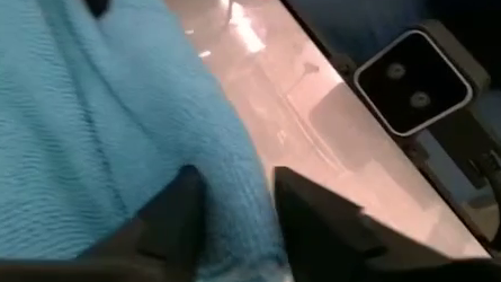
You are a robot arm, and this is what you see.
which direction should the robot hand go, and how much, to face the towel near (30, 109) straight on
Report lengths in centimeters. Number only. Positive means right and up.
[-7, 2]

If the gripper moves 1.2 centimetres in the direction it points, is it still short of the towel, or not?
Yes

